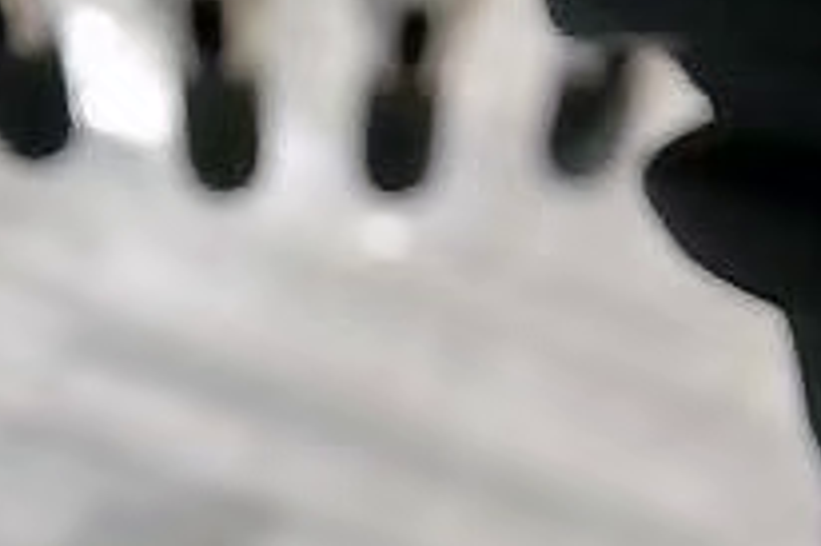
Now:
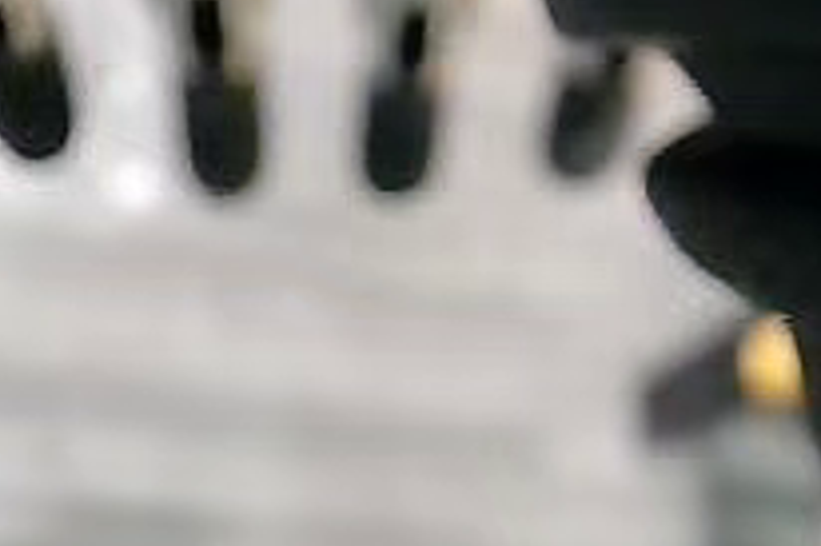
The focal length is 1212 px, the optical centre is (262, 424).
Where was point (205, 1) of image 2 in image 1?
on the gripper
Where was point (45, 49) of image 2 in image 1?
on the gripper
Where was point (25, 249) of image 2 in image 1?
[286, 265]
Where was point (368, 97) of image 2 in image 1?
on the gripper
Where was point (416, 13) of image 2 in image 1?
on the gripper
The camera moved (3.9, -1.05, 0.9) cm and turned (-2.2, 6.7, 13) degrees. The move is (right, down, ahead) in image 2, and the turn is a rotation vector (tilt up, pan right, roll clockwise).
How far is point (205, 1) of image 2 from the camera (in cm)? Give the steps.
Same point in image 1: it moves with the camera, so can't triangulate
Depth by eye ≈ 17.4 cm
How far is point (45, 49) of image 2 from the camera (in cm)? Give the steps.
Same point in image 1: it moves with the camera, so can't triangulate
Depth by eye ≈ 16.9 cm
